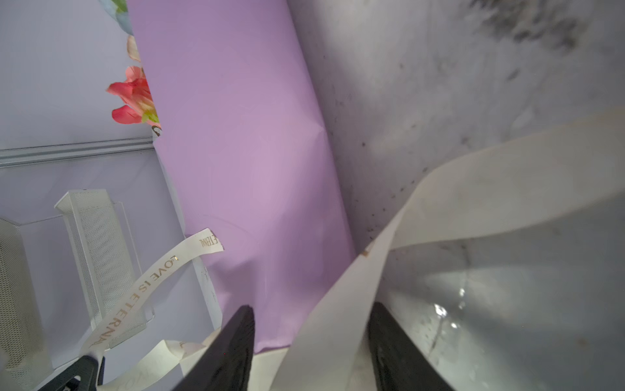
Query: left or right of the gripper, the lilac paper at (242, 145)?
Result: Left.
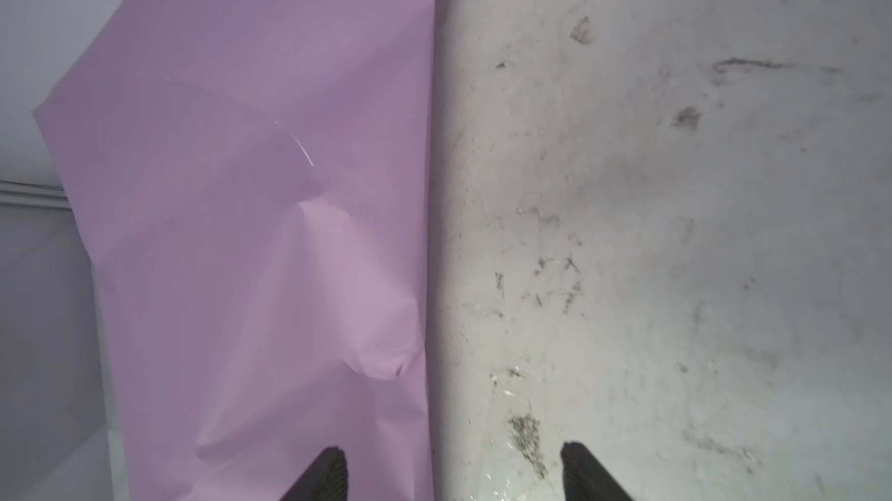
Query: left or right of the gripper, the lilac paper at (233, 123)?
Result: Left.
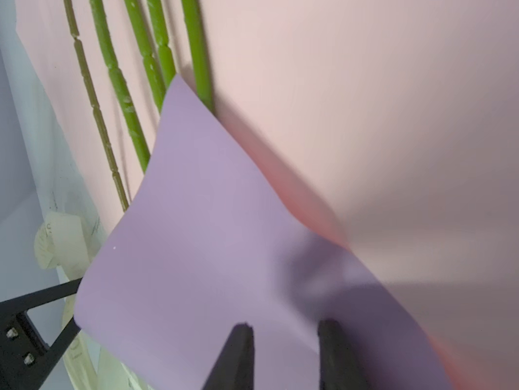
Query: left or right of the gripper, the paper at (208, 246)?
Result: Left.
